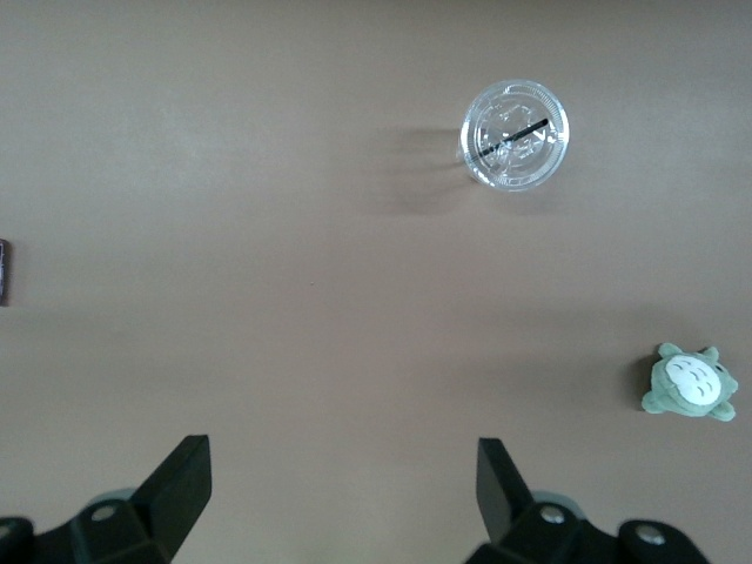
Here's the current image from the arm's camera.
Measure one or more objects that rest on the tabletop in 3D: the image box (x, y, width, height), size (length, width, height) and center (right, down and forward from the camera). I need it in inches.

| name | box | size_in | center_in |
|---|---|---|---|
| green plush toy | [642, 343, 96, 79] | [3.6, 3.3, 2.8] | [15.4, 5.0, 21.9] |

